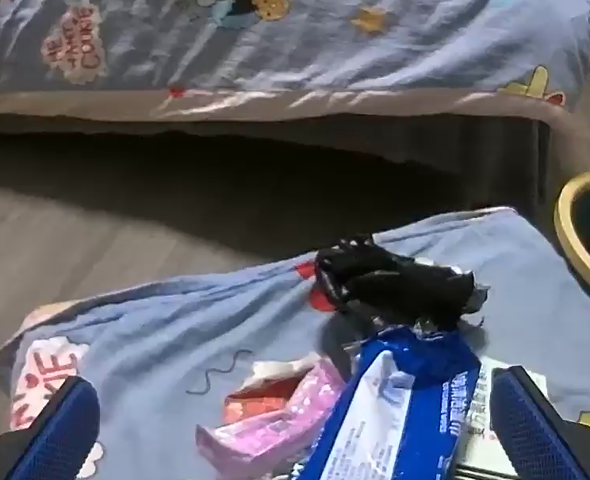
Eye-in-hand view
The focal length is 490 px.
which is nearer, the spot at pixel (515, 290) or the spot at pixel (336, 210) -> The spot at pixel (515, 290).
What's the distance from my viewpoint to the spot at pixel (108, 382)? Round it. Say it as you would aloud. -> Thirty-five centimetres.
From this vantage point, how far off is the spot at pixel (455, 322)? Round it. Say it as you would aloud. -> Thirty-six centimetres.
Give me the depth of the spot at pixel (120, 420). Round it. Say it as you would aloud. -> Thirty-three centimetres.
